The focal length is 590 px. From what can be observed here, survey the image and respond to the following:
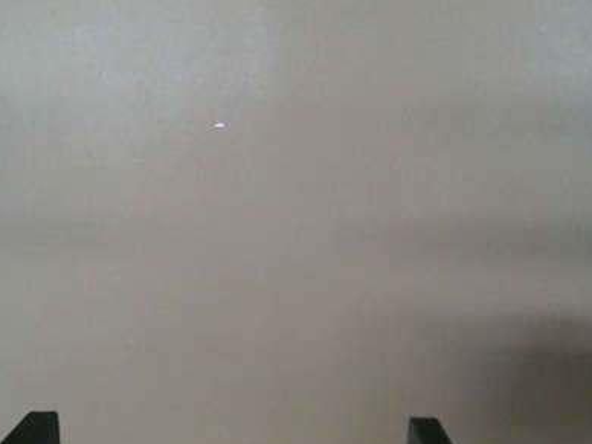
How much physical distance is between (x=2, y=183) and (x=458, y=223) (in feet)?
1.306

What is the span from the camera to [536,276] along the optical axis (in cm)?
49.4

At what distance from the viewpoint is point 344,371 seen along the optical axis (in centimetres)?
52.9

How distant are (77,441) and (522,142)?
1.622 ft

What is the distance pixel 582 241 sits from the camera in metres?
0.484

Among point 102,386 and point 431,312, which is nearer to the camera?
point 431,312

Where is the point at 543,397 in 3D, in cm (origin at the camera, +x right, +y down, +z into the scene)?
(21.4, 15.2, 51.8)

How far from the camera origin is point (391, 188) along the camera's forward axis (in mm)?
487

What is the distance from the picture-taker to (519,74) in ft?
1.502

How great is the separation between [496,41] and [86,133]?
34.0 cm

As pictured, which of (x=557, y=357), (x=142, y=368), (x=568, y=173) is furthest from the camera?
(x=142, y=368)

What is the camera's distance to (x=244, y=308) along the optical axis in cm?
52.4

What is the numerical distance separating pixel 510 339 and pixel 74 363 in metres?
0.398

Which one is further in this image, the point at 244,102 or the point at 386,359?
the point at 386,359

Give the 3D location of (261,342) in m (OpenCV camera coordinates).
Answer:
(-0.031, 0.108, 0.530)

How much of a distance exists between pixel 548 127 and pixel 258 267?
0.259 m

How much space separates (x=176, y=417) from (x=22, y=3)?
391 millimetres

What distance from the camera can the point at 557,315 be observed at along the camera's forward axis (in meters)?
0.499

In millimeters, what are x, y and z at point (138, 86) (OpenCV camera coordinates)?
(-131, -113, 486)

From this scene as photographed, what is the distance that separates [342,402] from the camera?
0.536 m

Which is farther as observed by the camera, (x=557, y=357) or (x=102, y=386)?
(x=102, y=386)

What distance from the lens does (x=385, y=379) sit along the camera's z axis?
1.729 feet

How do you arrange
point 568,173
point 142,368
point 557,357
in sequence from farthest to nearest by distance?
1. point 142,368
2. point 557,357
3. point 568,173
